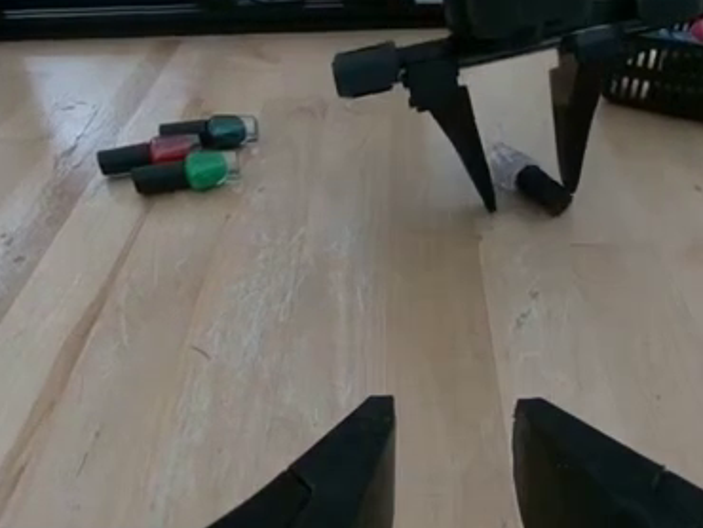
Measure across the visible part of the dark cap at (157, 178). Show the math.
Physical size ≈ 3.0 cm
Endpoints: (134, 183), (185, 174)
Size in the image = sqrt((185 - 134)^2 + (183 - 174)^2) = 52 px
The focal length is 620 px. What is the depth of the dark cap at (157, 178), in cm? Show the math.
Depth = focal length * physical size / size in the image = 620 * 3.0 / 52 = 35.8 cm
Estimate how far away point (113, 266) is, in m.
0.321
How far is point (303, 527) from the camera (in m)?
0.061
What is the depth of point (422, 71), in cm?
30.7
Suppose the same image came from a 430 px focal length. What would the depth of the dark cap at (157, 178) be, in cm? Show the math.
Depth = focal length * physical size / size in the image = 430 * 3.0 / 52 = 24.8 cm
